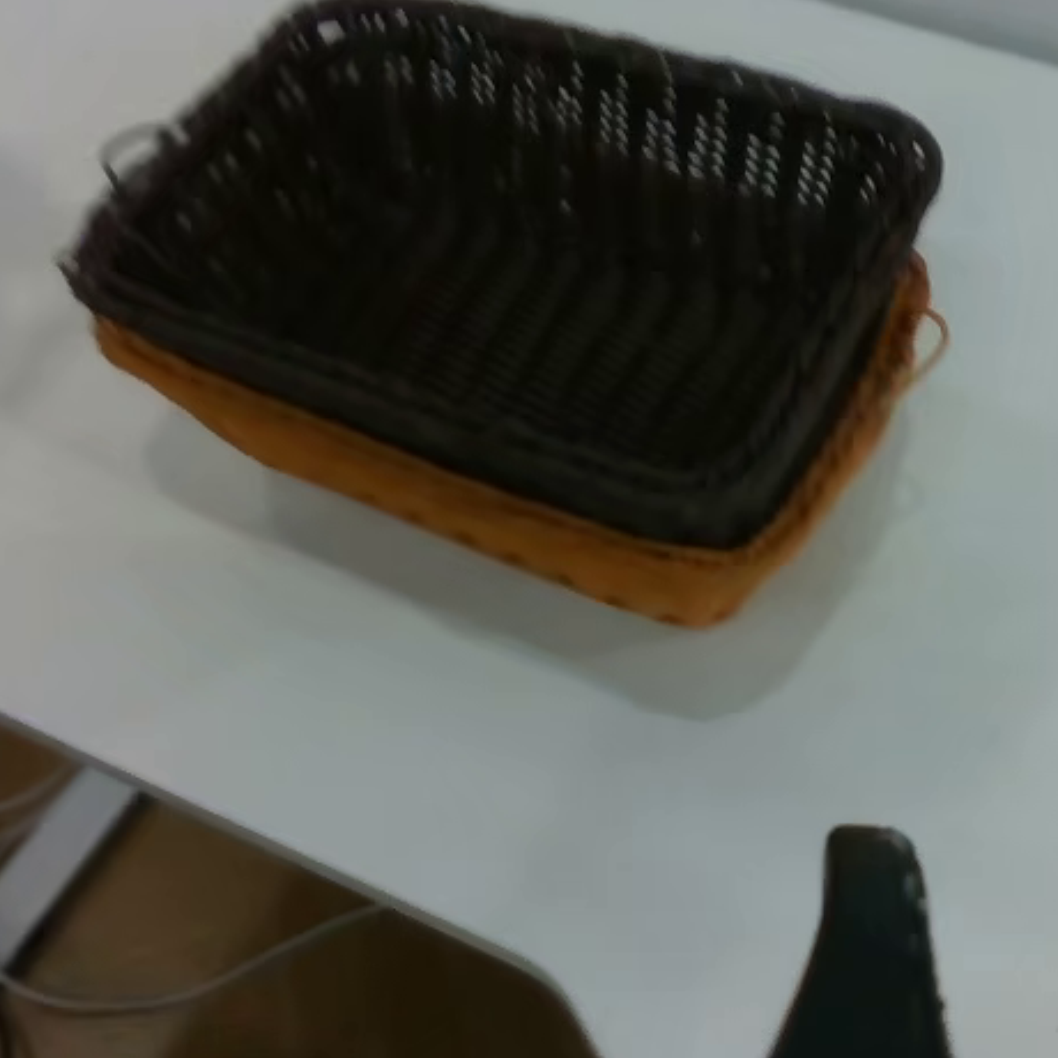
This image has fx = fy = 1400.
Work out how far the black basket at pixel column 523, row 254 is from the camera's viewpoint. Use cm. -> roughly 65.7 centimeters
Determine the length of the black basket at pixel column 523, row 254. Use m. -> roughly 0.297 meters
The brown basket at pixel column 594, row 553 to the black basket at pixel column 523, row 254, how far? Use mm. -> roughly 202 millimeters
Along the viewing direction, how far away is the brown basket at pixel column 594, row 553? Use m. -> roughly 0.517 meters
